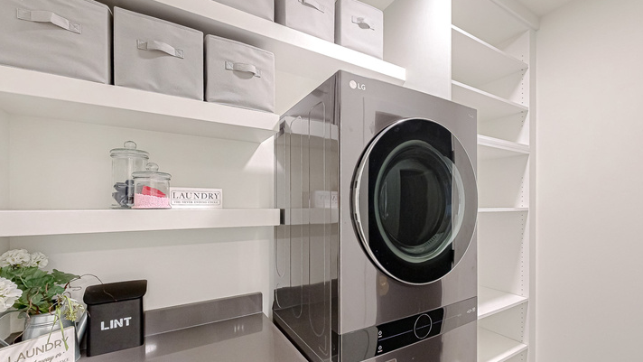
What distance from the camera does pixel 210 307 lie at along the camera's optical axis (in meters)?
1.49

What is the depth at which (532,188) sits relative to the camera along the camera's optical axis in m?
1.91

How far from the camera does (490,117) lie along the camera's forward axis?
2163 mm

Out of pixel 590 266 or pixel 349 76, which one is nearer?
pixel 349 76

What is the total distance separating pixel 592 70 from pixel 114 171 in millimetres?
2497

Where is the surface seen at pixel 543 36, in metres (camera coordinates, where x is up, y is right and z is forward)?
(0.95, 1.48, 1.96)

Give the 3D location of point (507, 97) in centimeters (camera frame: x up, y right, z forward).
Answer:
(57, 131, 206)

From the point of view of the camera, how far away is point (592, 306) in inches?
62.2

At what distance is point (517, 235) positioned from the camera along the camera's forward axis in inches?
76.0

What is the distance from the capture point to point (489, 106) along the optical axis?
192cm

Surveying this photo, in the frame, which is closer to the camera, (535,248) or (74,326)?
(74,326)

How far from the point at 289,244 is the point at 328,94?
66cm

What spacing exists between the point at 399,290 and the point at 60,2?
1353 millimetres

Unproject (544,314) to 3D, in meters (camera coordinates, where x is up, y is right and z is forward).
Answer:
(-0.88, 1.47, 1.81)

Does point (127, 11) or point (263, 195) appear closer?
point (127, 11)

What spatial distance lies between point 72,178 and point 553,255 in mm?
2506

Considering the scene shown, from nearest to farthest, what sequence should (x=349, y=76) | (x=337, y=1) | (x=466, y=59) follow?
1. (x=349, y=76)
2. (x=337, y=1)
3. (x=466, y=59)

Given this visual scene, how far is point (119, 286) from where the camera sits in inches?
52.9

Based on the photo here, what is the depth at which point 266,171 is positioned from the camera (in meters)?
1.68

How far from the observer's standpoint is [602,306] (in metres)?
1.54

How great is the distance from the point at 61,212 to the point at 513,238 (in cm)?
228

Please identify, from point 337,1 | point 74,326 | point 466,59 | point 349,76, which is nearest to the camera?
point 349,76

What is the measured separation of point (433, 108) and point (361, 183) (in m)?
0.46
